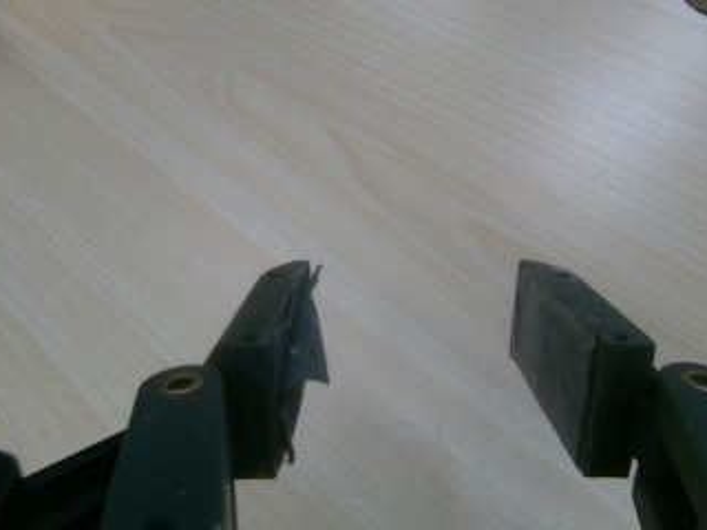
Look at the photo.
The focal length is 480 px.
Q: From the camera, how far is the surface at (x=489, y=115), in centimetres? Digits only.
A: 24.1
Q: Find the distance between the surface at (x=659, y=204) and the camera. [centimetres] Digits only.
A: 20.9
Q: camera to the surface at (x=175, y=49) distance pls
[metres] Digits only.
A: 0.277
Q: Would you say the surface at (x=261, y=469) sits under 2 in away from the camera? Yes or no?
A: no
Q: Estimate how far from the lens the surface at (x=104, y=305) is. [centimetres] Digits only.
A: 19.1
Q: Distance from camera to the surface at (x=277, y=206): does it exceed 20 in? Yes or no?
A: no
